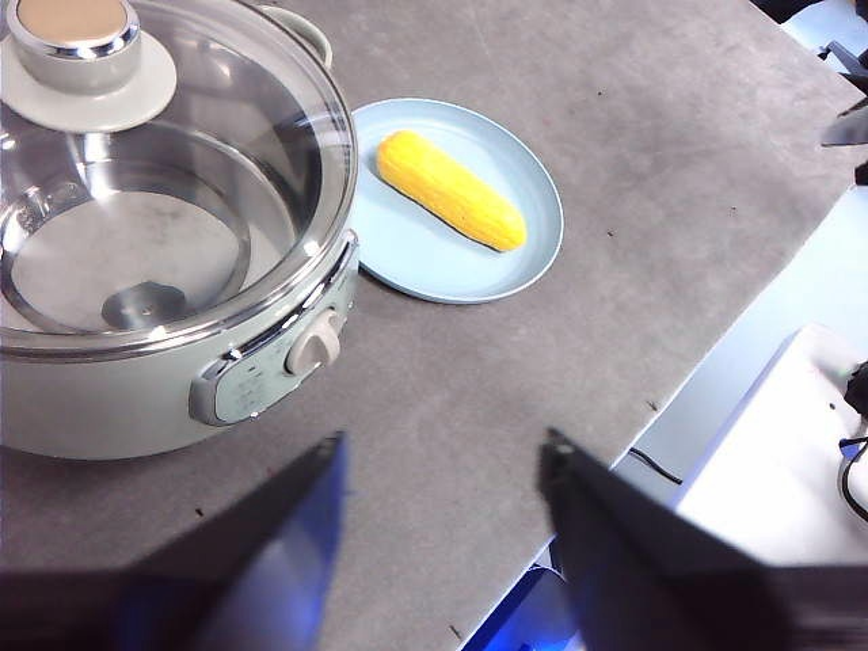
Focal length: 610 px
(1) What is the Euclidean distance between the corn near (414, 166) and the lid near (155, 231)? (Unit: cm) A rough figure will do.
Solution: 19 cm
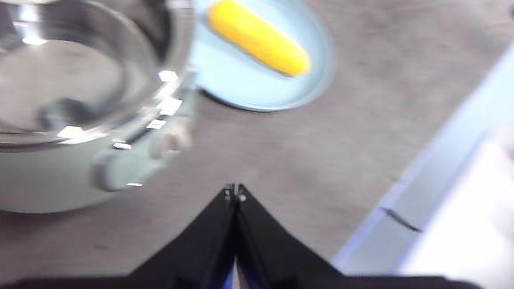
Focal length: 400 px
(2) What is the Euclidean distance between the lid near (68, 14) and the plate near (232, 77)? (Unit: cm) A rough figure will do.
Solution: 18 cm
